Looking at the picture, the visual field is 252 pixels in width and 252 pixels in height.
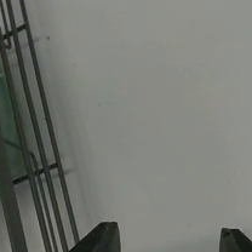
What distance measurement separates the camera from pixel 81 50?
0.367 metres

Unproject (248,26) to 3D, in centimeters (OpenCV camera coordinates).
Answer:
(8.1, -6.5, 31.3)

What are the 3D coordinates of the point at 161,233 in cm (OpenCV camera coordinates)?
(2.4, 7.1, 31.0)

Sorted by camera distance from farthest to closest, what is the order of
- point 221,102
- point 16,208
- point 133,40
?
point 133,40, point 221,102, point 16,208

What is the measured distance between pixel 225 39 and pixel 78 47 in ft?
0.372

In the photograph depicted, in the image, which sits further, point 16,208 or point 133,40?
point 133,40

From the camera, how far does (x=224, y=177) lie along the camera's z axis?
11.76 inches

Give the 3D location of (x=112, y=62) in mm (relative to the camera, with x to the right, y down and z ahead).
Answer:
(-9, -45, 353)

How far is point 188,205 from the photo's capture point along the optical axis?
30.5 cm

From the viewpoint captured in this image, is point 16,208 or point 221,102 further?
point 221,102

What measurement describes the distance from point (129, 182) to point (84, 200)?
3.7 cm

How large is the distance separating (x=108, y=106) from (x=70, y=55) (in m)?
0.053

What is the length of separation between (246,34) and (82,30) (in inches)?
4.92

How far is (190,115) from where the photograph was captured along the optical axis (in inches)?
12.50

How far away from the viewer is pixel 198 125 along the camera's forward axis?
314mm

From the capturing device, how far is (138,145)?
330 millimetres

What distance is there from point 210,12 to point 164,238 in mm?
155

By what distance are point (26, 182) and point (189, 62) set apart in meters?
0.152

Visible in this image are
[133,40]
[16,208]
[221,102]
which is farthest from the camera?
[133,40]

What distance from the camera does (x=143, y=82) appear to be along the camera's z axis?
1.110 ft

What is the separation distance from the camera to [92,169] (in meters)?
0.343

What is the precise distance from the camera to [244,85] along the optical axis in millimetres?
306
